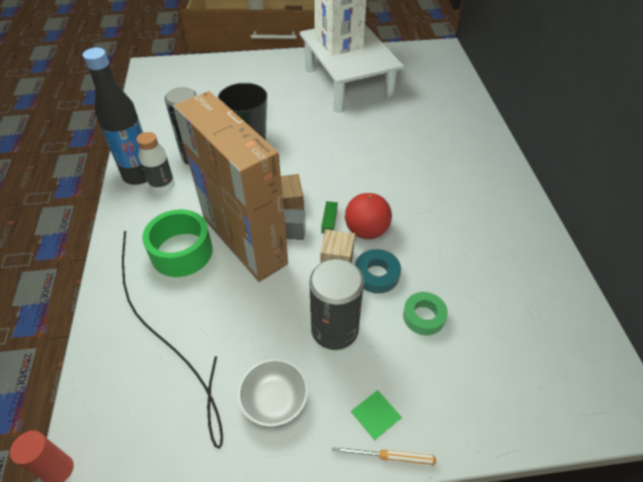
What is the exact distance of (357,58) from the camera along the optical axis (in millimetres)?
998

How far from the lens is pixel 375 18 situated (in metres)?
2.639

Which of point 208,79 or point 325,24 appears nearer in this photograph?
point 325,24

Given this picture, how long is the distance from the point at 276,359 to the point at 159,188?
15.33 inches

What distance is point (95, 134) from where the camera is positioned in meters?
2.031

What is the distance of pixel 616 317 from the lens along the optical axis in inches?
28.04

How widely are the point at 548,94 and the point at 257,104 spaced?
49.7 centimetres

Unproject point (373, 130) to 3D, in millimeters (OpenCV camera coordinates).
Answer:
(101, -215, 984)

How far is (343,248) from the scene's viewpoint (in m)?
0.738

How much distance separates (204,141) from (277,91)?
1.567 ft

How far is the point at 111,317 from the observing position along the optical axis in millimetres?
717

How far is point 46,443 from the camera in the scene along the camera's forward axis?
1.745 ft

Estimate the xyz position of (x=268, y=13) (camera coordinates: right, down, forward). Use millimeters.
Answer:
(-175, -749, 1675)

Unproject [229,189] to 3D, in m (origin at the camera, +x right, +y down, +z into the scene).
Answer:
(-0.118, -0.065, 0.649)

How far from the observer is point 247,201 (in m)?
0.624

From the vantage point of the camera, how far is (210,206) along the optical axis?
763 millimetres

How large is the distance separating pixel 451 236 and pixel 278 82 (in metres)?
0.527

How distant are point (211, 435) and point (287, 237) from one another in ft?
1.046

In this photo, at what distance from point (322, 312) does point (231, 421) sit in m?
0.176
